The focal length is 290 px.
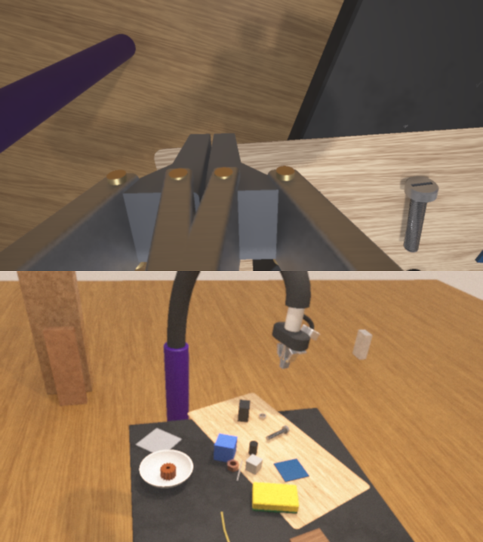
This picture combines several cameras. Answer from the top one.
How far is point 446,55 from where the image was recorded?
0.19 metres

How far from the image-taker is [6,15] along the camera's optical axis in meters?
1.02

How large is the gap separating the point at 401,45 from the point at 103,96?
1174 millimetres

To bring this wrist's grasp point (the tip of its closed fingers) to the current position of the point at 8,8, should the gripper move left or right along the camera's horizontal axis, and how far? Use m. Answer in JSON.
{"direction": "left", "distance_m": 0.792}

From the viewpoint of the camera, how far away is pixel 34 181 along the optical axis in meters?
1.36

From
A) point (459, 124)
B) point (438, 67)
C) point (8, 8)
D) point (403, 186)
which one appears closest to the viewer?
point (438, 67)

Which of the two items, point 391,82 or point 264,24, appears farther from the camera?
point 264,24

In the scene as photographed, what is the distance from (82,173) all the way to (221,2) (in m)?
0.97

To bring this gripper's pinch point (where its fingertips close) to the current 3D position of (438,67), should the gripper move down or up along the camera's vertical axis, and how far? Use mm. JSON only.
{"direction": "up", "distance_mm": 55}

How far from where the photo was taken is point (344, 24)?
18.8 cm

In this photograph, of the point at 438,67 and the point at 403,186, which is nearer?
the point at 438,67

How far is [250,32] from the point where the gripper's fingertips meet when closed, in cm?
101.7

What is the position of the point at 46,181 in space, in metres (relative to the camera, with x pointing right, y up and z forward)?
(-0.904, -0.212, 1.357)

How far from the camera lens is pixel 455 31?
0.605 ft

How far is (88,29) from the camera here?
104.0 cm

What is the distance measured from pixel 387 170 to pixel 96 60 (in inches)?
31.07

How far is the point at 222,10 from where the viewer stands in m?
1.01

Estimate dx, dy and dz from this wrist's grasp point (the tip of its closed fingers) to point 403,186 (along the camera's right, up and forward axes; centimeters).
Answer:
(14.5, -3.3, 13.8)

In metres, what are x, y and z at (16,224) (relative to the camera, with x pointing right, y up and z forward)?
(-1.142, -0.451, 1.485)

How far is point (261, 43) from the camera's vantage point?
1.06 m

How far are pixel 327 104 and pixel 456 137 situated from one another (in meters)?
0.10

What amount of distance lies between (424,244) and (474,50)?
181mm

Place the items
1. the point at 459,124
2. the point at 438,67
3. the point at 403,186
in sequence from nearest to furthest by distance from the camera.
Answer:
1. the point at 438,67
2. the point at 459,124
3. the point at 403,186

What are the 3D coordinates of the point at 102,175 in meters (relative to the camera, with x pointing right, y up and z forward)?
(-0.640, -0.182, 1.342)

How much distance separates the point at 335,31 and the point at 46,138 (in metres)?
1.39

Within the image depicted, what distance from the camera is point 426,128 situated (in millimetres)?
218
